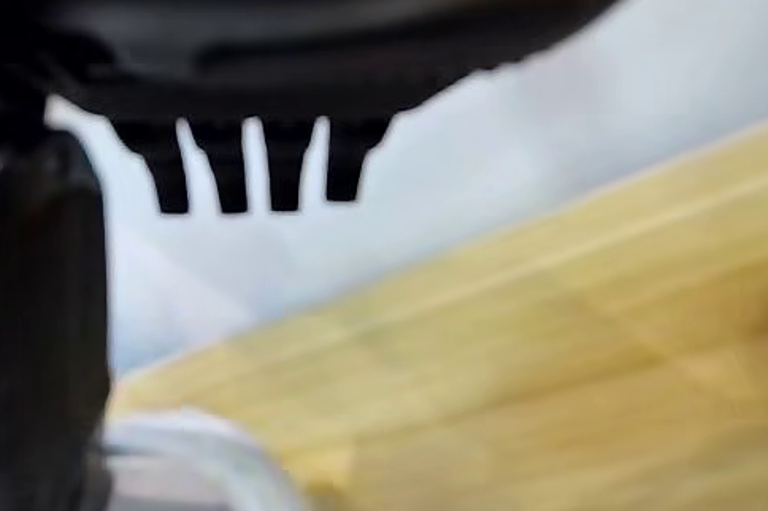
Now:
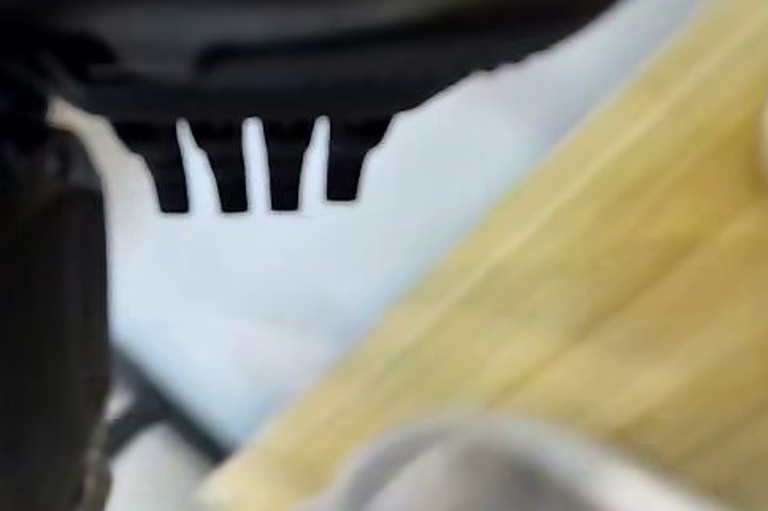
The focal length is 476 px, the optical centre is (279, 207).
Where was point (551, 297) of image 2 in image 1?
[489, 345]
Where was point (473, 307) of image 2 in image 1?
[407, 324]
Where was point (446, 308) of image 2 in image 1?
[379, 315]
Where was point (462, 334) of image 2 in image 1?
[384, 346]
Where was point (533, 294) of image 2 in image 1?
[473, 335]
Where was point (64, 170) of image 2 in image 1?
on the gripper
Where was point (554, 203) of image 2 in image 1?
[536, 253]
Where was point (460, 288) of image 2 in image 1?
[402, 300]
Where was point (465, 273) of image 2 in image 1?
[413, 288]
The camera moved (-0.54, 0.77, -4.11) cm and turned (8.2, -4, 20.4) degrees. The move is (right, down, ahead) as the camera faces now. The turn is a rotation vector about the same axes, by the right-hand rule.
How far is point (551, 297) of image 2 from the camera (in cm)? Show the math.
Same point in image 1: (489, 345)
Lens distortion: small
Without the rotation = (489, 345) rotated by (-8.2, 4, -20.4) degrees = (590, 331)
Shift in x = 590 - 551 = 39 px
Pixels from centre = 590 - 279 = 311 px
Depth = (focal length * move right - pixels from centre * move ahead) / shift = (476 * (-0.54) - 311 * (-4.11)) / 39 = (-257.04 - (-1278.21)) / 39 = 1021.17 / 39 = 26.2 cm
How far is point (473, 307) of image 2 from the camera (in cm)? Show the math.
Same point in image 1: (407, 324)
Lens distortion: small
Without the rotation = (407, 324) rotated by (-8.2, 4, -20.4) degrees = (496, 339)
Shift in y = 339 - 307 = 32 px
Pixels from centre = 339 - 207 = 132 px
Depth = (focal length * move down - pixels from centre * move ahead) / shift = (476 * 0.77 - 132 * (-4.11)) / 32 = (366.52 - (-542.52)) / 32 = 909.04 / 32 = 28.4 cm
